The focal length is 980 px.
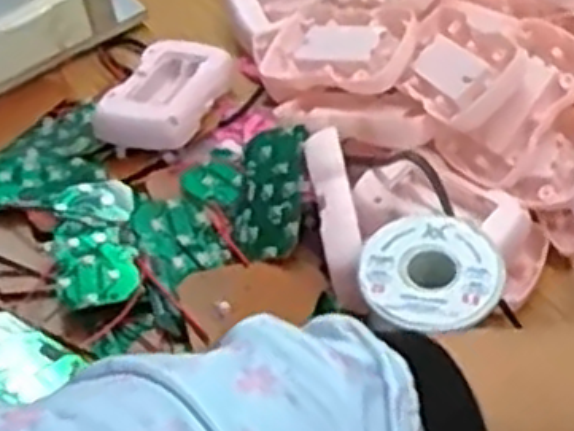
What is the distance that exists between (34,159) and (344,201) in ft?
0.573

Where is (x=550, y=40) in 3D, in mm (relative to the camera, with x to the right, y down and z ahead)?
(135, -90, 489)

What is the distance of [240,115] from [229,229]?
0.301 ft

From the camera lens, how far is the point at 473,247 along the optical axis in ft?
1.397

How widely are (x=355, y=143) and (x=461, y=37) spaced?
3.20 inches

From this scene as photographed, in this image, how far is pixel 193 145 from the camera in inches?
21.79

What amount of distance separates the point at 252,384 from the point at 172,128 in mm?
280

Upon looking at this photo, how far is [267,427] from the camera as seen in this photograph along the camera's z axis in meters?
0.267

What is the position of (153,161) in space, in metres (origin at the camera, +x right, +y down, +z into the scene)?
(-0.070, -0.030, 0.546)

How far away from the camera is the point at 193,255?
0.496 meters

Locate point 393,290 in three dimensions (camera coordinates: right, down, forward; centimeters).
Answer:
(4.5, 3.2, 41.5)

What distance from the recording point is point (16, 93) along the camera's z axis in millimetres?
599

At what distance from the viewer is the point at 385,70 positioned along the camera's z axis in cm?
51.0

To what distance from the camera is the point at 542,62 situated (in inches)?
19.26

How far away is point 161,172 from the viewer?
54.4cm

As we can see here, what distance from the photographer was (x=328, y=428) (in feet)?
0.894

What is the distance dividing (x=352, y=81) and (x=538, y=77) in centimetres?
9.9

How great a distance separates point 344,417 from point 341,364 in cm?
1.7
